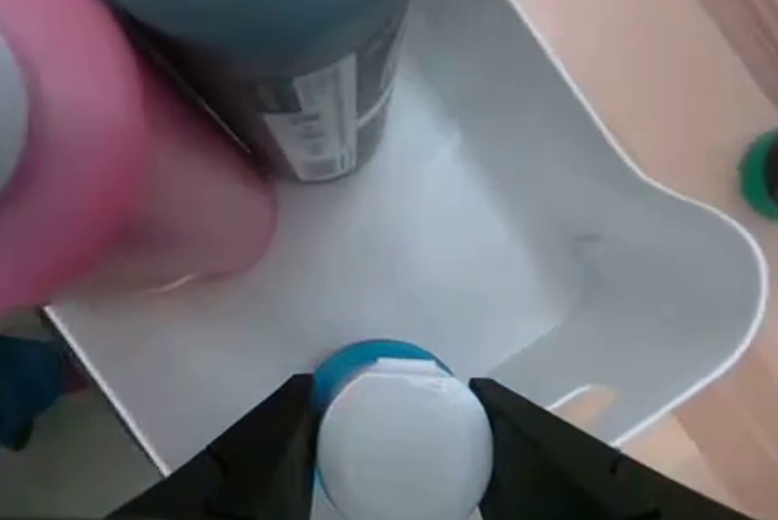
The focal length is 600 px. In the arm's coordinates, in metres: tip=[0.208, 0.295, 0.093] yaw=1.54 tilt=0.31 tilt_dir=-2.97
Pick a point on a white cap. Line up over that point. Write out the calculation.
White cap: at (403, 454)
Spot straight below the gripper: (396, 401)
Gap right in the image ≈ 0.000 m
Gap up in the image ≈ -0.003 m
Image right, in the arm's axes = (cos(yaw), sin(yaw)) = (cos(1.54), sin(1.54)) = (0.031, 1.000)
Image up, in the arm's axes = (-sin(yaw), cos(yaw)) = (-1.000, 0.031)
Move = gap right × image right + gap up × image up = 0.000 × (0.031, 1.000) + (-0.003) × (-1.000, 0.031) = (0.003, 0.000) m
Target = tip + move = (0.208, 0.295) + (0.003, 0.000) = (0.211, 0.295) m
Length of the move = √(0.003² + 0.000²) = 0.003 m
Lined up to begin with (within 0.02 m)? 0.003 < 0.02, so yes
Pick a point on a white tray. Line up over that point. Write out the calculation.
White tray: at (503, 250)
Spot straight below the gripper: (396, 401)
Gap right in the image ≈ 0.040 m
Gap up in the image ≈ 0.030 m
Image right, in the arm's axes = (cos(yaw), sin(yaw)) = (cos(1.54), sin(1.54)) = (0.031, 1.000)
Image up, in the arm's axes = (-sin(yaw), cos(yaw)) = (-1.000, 0.031)
Move = gap right × image right + gap up × image up = 0.040 × (0.031, 1.000) + 0.030 × (-1.000, 0.031) = (-0.029, 0.041) m
Target = tip + move = (0.208, 0.295) + (-0.029, 0.041) = (0.179, 0.336) m
Length of the move = √((-0.029)² + 0.041²) = 0.050 m
Lined up to begin with (within 0.02 m)? 0.050 ≥ 0.02, so no
